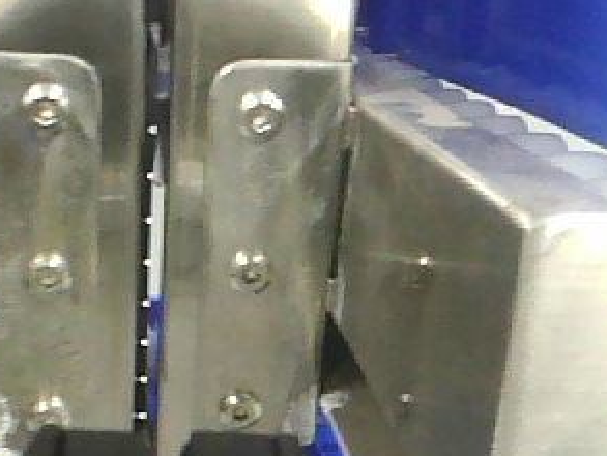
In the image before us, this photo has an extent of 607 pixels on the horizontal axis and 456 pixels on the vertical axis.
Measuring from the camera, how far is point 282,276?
11.84 inches

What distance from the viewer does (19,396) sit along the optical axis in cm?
29.4

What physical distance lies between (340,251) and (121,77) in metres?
0.08

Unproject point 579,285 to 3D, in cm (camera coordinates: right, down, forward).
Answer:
(4.0, 0.9, 16.1)

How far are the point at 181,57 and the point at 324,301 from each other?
0.09 meters

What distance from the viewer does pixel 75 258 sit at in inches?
11.06

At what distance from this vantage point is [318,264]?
0.30 meters

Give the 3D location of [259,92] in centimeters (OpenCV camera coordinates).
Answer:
(-1.2, -3.6, 27.6)

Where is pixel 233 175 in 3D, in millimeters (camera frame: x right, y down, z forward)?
(-19, -15, 285)

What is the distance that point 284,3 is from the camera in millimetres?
270

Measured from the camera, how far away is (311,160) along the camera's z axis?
0.29m

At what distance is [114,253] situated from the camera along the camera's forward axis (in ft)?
0.93

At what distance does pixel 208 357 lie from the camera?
0.31 m

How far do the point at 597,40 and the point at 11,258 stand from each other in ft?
0.65

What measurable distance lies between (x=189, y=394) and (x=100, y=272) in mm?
54

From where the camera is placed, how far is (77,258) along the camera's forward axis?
0.922 feet

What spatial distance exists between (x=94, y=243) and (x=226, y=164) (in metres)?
0.04

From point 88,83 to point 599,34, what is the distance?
17.1 cm
